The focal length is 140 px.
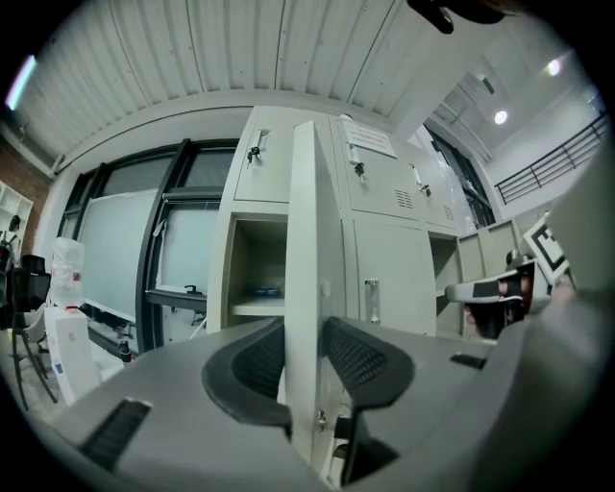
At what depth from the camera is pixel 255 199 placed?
0.329 metres

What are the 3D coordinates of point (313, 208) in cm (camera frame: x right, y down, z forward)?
(0.6, -2.8, 10.6)

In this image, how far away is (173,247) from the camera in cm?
96.7

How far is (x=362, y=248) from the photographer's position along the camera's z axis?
34.0 cm

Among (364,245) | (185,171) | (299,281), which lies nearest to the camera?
(299,281)

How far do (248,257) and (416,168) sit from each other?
82.5 cm

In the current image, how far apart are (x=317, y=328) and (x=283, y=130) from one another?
1.780 feet

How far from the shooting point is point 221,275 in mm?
277

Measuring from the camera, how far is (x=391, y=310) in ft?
1.023

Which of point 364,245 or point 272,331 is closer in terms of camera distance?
point 272,331

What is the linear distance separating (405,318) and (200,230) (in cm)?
137.3

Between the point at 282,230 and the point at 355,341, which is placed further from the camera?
the point at 282,230

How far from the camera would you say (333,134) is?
1.427 ft

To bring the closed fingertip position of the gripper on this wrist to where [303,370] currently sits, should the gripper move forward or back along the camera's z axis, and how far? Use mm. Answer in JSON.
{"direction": "back", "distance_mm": 23}

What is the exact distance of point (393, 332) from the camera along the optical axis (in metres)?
0.072

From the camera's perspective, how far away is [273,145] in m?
0.378

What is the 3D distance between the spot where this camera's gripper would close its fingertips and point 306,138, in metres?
0.157

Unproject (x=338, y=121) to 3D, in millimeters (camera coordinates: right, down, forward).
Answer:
(132, -493, 464)

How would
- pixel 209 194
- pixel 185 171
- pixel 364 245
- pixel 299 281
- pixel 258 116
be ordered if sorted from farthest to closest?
1. pixel 185 171
2. pixel 209 194
3. pixel 258 116
4. pixel 364 245
5. pixel 299 281

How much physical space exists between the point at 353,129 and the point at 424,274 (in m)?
0.578

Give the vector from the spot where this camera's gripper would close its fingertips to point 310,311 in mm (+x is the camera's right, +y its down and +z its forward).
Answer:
(-4, -8, -16)

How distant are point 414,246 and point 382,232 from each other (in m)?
0.124

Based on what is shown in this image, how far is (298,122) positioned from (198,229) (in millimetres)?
1096

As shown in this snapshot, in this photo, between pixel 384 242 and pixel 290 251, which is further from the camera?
pixel 384 242

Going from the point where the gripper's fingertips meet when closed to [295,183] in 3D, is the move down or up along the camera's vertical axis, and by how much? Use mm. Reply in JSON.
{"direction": "up", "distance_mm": 104}

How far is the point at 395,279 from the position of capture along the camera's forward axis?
13.18 inches

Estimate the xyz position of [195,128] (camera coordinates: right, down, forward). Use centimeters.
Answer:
(-113.8, -122.0, 103.5)
